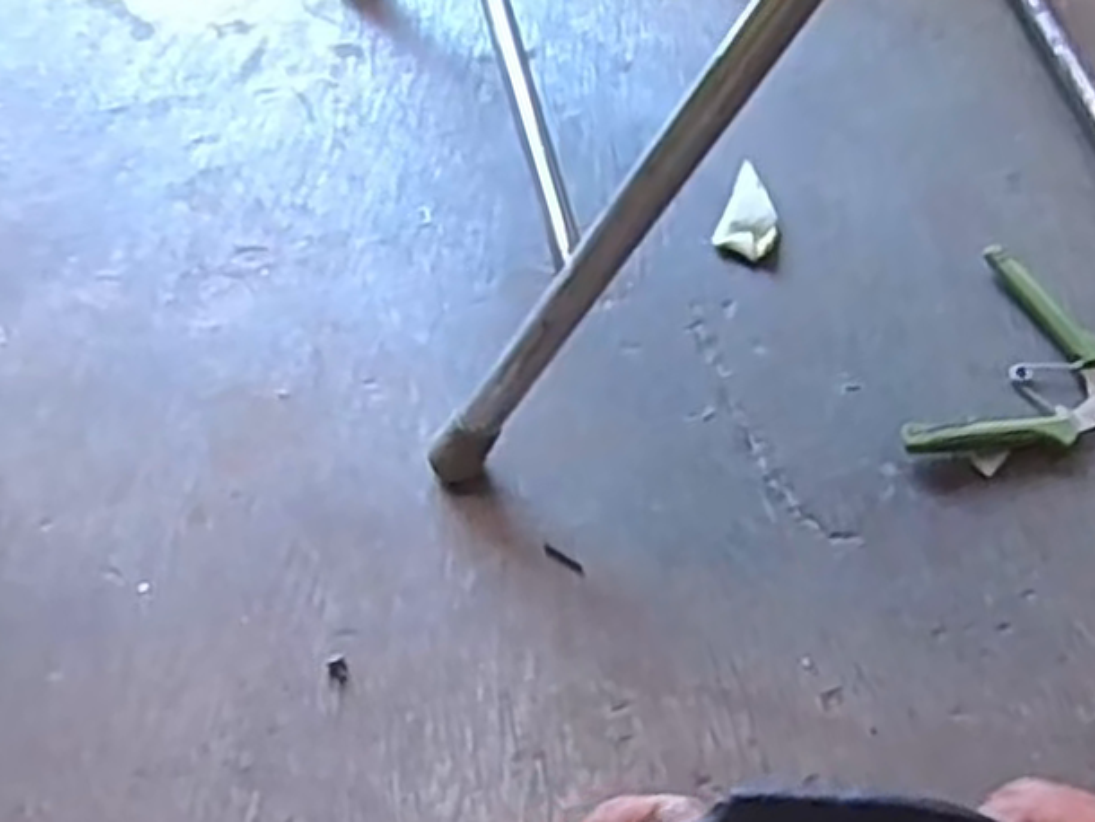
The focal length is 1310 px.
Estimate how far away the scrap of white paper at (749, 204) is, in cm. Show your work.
Edges: (749, 160), (714, 247)
Actual span ≈ 5.9 cm
Span in the image = √((749 − 714)² + (247 − 160)²) = 94 px
Depth = focal length × actual span ÷ span in the image = 1310 × 5.9 ÷ 94 = 82.2 cm
